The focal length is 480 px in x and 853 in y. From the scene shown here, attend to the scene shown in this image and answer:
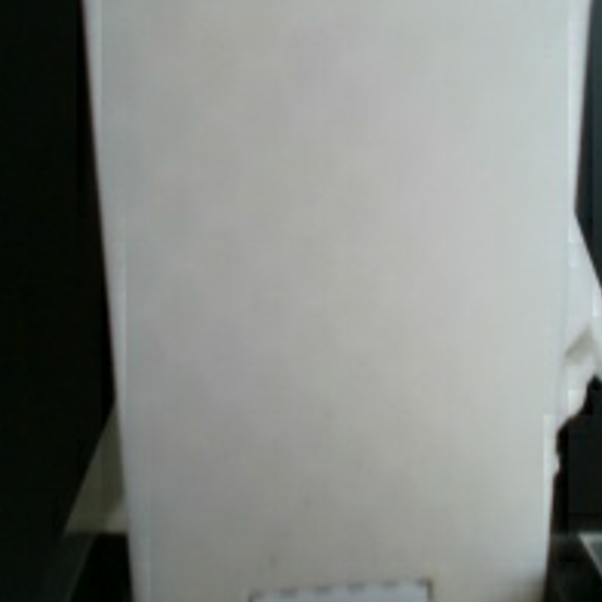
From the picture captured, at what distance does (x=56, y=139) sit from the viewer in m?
0.211

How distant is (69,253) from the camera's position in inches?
8.63

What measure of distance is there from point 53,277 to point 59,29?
0.061 m

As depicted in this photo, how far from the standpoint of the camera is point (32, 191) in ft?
0.702

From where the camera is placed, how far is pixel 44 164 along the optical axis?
0.212 meters

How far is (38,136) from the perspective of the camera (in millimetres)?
210

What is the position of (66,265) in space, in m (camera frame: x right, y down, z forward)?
(-0.106, -0.009, 0.220)

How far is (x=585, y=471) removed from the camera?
25.9cm

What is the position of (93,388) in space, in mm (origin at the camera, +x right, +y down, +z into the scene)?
(-97, 23, 228)

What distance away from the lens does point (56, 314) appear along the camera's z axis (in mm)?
223

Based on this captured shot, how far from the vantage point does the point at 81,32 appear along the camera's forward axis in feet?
0.668

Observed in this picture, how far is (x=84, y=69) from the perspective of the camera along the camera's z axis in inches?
8.13

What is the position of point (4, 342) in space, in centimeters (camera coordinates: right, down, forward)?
(-13.6, 1.1, 22.4)
